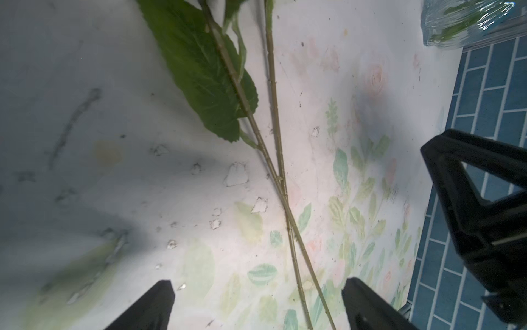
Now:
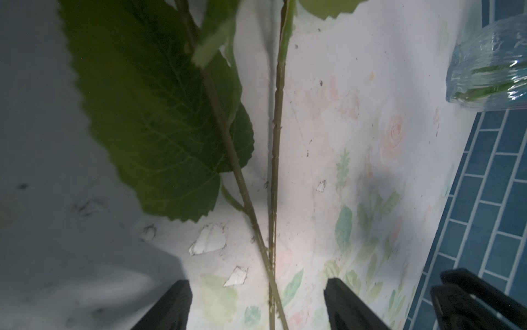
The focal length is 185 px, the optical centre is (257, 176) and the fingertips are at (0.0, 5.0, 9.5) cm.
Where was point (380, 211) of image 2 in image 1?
[372, 153]
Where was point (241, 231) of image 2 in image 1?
[258, 169]
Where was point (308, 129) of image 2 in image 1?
[297, 84]
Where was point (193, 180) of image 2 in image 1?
[224, 118]
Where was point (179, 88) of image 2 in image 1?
[204, 57]
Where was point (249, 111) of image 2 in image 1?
[250, 73]
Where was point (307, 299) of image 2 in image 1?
[318, 229]
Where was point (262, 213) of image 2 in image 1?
[272, 154]
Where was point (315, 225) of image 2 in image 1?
[316, 166]
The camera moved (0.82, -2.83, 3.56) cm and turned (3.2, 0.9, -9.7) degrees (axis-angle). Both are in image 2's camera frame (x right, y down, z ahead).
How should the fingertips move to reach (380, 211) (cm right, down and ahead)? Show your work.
Same point in image 1: (372, 153)
Lens distortion: small, but non-square pixels can throw off triangulation
Depth by eye ≈ 23.3 cm
Right of the camera ≈ 15.5 cm
Down from the camera ≈ 4.0 cm
From the fingertips = (right, down, depth) − fingertips = (15.5, 4.0, 23.3) − (0.0, 5.0, 9.5) = (15.5, -1.0, 13.8) cm
Between the fingers? no
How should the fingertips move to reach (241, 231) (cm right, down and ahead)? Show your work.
Same point in image 1: (258, 169)
Lens distortion: small, but non-square pixels can throw off triangulation
Depth by eye ≈ 11.2 cm
Right of the camera ≈ -1.0 cm
Down from the camera ≈ 3.1 cm
From the fingertips = (right, down, depth) − fingertips = (-1.0, 3.1, 11.2) − (0.0, 5.0, 9.5) = (-1.0, -1.9, 1.7) cm
Between the fingers? no
